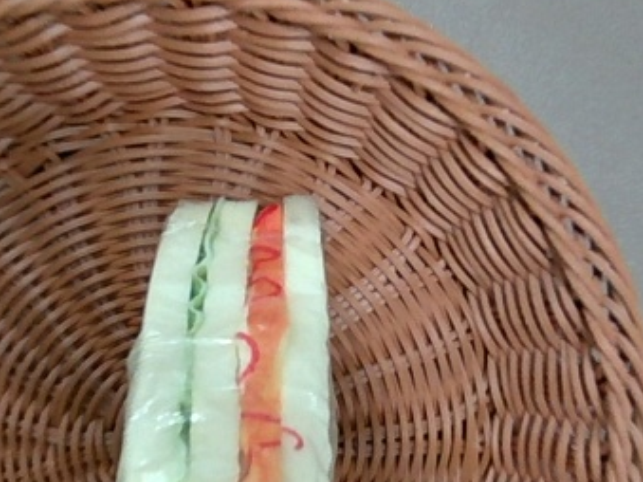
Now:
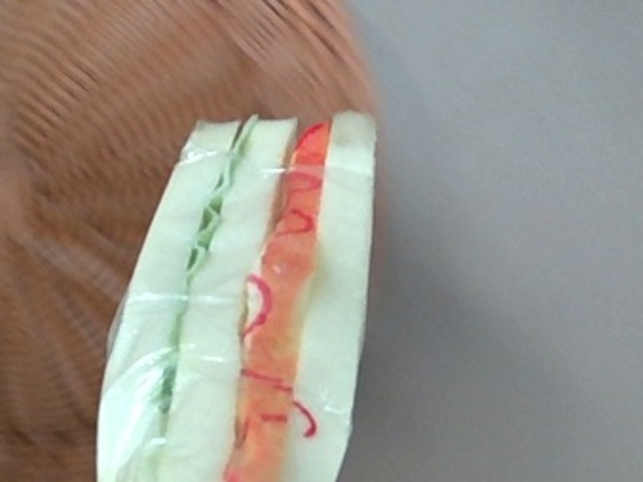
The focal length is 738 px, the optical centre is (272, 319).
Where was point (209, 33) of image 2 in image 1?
[448, 321]
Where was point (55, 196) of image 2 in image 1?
hidden
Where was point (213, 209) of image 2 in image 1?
moved
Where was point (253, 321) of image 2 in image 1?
moved
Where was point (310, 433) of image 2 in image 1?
moved
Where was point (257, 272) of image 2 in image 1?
moved
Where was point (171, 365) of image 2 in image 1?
moved
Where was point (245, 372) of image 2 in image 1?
moved
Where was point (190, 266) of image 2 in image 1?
moved
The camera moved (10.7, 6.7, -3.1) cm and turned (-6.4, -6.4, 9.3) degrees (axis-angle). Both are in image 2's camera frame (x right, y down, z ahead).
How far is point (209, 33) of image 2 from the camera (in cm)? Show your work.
Match in image 1: (448, 321)
Lens distortion: small
Without the rotation = (448, 321) rotated by (6.4, 6.4, -9.3) degrees = (531, 201)
Disparity in x = 531 - 209 = 322 px
Pixels from centre = 531 - 272 = 259 px
Depth = (focal length * move right - pixels from centre * move ahead) / disparity = (738 * 10.7 - 259 * (-3.1)) / 322 = (7896.6 - (-802.9)) / 322 = 8699.5 / 322 = 27.0 cm
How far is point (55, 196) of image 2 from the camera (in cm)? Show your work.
Match in image 1: hidden, so can't triangulate
Estimated depth ~ 29.2 cm
